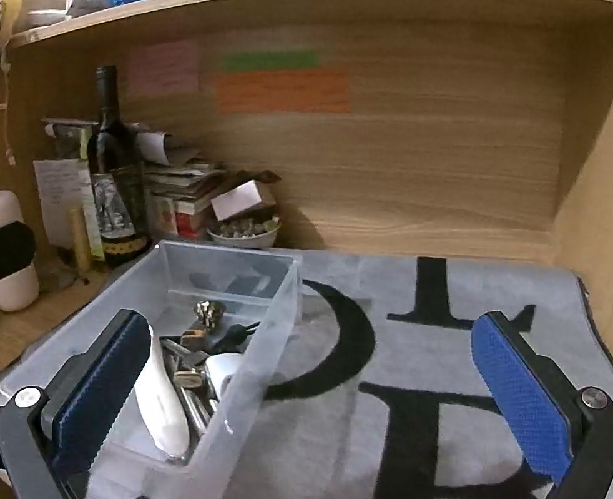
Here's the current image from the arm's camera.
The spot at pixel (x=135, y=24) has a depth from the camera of 366 mm.
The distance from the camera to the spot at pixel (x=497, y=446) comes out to 241 mm.
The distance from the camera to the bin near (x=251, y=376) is 260 mm.
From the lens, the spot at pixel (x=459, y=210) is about 534 mm away.
